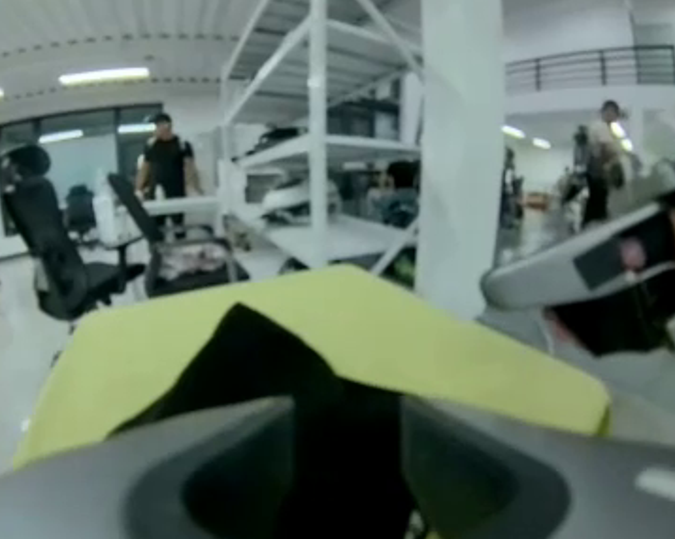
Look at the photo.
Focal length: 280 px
farther from camera (the spot at pixel (200, 59) vs the spot at pixel (166, 253)) = The spot at pixel (200, 59).
more distant: the spot at pixel (408, 268) or the spot at pixel (447, 276) = The spot at pixel (408, 268).
camera-to-spot at pixel (172, 46) distance = 2.94m.
